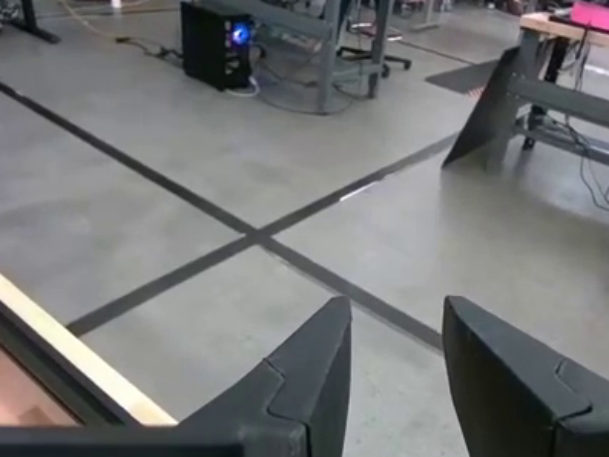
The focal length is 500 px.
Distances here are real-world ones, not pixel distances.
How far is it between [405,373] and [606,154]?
5.697 ft

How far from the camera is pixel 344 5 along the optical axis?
9.969 feet

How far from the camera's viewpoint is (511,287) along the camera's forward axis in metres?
1.85

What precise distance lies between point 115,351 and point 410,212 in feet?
4.45

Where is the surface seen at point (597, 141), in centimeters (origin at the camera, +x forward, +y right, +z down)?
(249.6, 156.3, -46.4)

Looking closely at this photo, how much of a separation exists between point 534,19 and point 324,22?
1.25 m

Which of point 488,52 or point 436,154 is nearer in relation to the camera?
point 436,154

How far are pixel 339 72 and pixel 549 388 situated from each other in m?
3.63

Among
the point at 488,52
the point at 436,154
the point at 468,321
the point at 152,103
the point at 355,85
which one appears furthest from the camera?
the point at 488,52

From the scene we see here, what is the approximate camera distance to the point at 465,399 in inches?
3.48

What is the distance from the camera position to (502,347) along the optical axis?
7.8 cm

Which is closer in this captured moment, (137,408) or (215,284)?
(137,408)

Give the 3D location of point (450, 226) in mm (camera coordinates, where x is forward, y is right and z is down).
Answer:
(2191, 659, -11)

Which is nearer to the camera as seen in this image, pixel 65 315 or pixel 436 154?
pixel 65 315

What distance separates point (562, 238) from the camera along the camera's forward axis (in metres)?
2.16

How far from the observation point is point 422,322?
1665 mm

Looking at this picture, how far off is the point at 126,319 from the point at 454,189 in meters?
1.66

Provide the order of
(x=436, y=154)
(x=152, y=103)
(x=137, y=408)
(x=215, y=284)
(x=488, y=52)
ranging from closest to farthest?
(x=137, y=408)
(x=215, y=284)
(x=436, y=154)
(x=152, y=103)
(x=488, y=52)

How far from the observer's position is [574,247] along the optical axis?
2.10 metres

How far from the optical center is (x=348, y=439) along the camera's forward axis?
1.28 m

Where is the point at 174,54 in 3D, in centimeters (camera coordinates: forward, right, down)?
(402.4, -99.7, -135.4)

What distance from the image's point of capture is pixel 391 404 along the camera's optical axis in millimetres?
1383

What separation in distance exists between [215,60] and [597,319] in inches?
108.65
